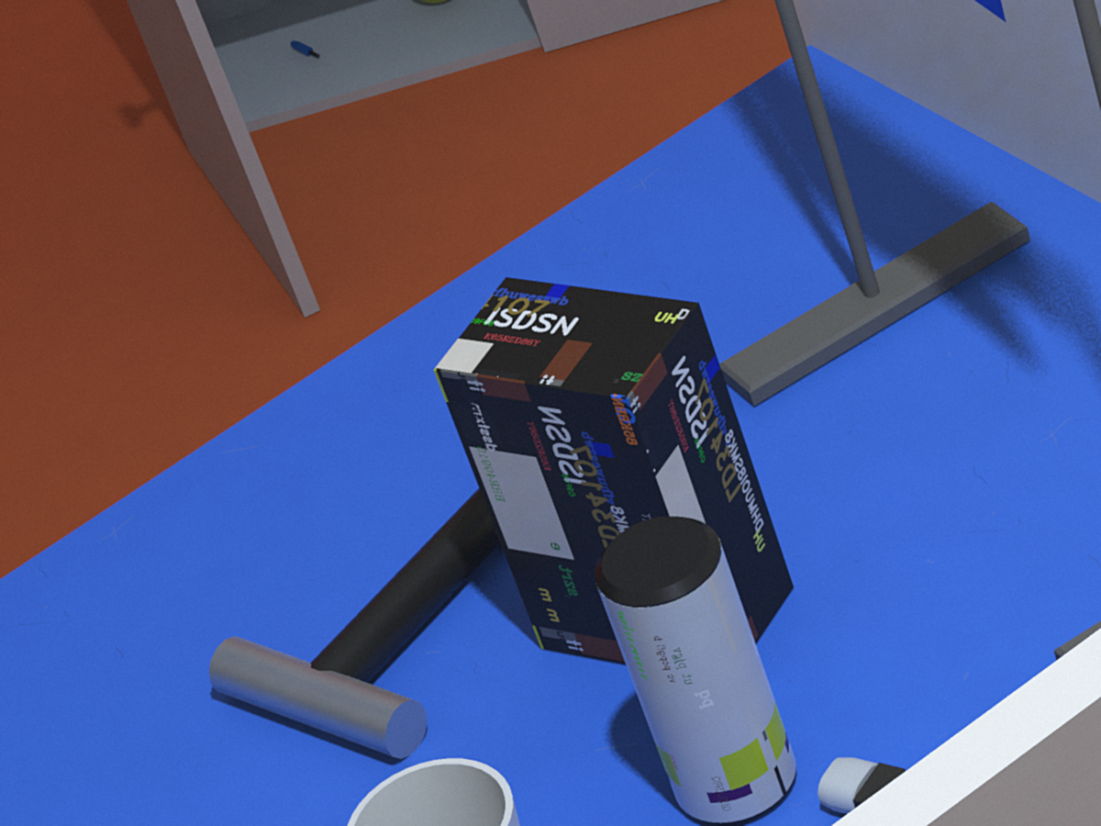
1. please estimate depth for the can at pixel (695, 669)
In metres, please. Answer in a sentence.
The depth is 1.73 m.
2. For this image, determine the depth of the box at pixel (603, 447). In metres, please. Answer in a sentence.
I'd estimate 1.79 m.
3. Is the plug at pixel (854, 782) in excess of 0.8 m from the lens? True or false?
true
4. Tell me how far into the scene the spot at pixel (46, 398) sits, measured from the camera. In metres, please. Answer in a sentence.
The camera is 3.49 m from the spot at pixel (46, 398).
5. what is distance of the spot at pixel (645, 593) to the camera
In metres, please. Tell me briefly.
About 1.71 m from the camera.
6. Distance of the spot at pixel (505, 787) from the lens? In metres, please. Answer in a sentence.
It's roughly 1.69 m from the lens.
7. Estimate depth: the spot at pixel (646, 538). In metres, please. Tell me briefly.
Estimated at 1.74 m.
